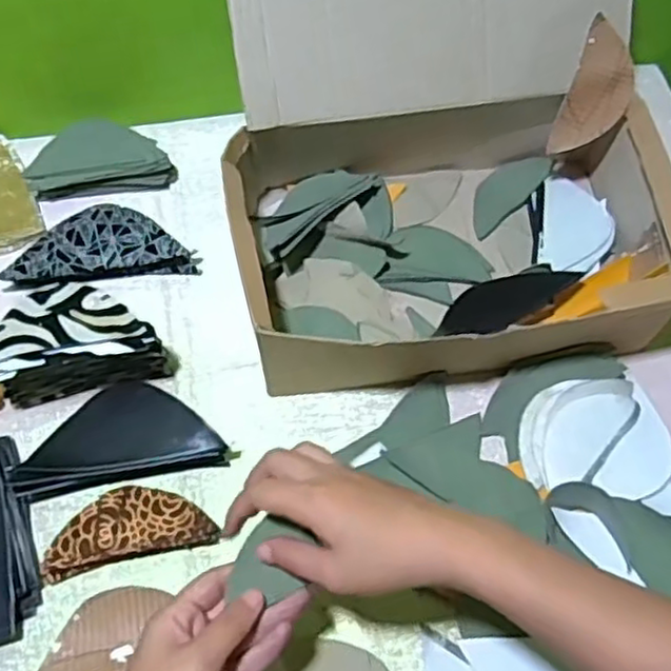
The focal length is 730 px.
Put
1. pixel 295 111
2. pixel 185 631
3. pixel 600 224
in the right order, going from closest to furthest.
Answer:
pixel 185 631
pixel 295 111
pixel 600 224

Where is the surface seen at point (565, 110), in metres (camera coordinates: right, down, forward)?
(0.190, -0.187, 0.589)

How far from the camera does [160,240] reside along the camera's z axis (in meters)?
0.617

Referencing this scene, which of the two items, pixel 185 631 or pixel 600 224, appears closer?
pixel 185 631

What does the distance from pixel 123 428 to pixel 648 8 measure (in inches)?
23.70

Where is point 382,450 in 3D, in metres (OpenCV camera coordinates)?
(0.035, 0.085, 0.551)

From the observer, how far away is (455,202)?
66.1 cm

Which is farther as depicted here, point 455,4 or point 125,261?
point 125,261

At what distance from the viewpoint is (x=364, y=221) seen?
2.016ft

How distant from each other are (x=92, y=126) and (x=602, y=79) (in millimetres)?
447

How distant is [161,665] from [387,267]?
1.132 ft

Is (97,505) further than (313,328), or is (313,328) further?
(313,328)

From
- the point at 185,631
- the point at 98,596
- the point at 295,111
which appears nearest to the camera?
the point at 185,631

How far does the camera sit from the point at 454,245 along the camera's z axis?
638 millimetres

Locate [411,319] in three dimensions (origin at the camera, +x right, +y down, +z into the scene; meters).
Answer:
(0.063, -0.014, 0.600)

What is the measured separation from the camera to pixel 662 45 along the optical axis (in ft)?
2.289

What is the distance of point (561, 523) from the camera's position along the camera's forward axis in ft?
1.751

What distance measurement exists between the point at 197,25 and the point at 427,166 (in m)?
0.242

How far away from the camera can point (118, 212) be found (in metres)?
0.631

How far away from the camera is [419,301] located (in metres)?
0.612

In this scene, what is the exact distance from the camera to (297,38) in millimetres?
545

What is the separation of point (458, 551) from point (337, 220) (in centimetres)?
32.2

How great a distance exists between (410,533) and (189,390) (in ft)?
0.869
